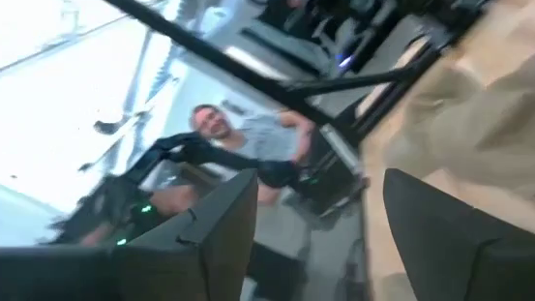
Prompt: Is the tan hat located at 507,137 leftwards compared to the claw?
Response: no

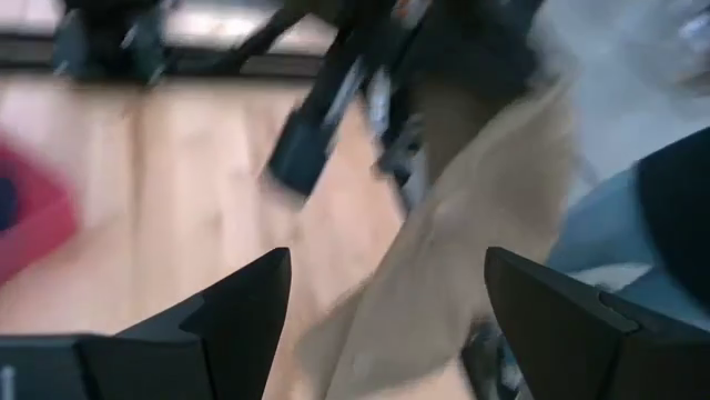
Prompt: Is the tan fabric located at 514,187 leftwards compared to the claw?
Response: no

